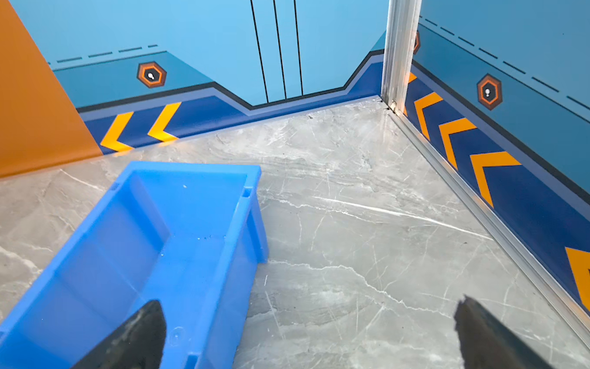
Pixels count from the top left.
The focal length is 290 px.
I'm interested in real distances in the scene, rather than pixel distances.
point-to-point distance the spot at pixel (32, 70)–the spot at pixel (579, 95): 72.4cm
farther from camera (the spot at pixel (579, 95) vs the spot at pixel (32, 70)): The spot at pixel (32, 70)
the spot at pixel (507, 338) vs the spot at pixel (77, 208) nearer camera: The spot at pixel (507, 338)
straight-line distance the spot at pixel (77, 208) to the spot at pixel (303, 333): 37.9cm
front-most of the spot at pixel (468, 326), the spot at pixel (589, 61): The spot at pixel (468, 326)
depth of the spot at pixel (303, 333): 31.8cm
